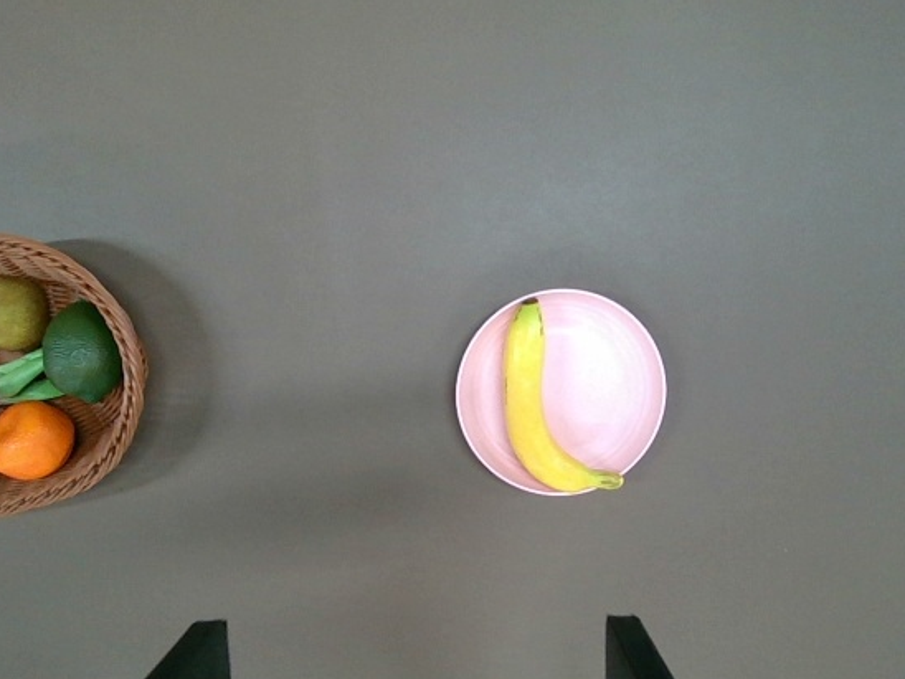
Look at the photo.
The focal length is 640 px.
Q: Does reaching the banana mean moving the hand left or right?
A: right
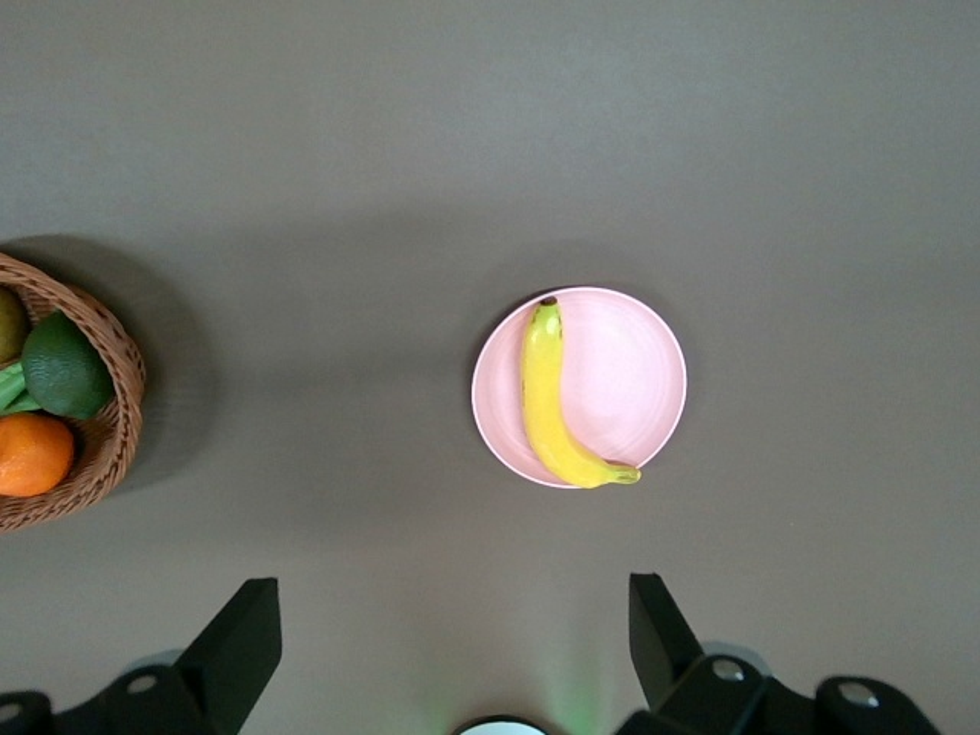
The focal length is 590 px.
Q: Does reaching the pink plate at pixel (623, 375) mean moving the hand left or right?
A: right
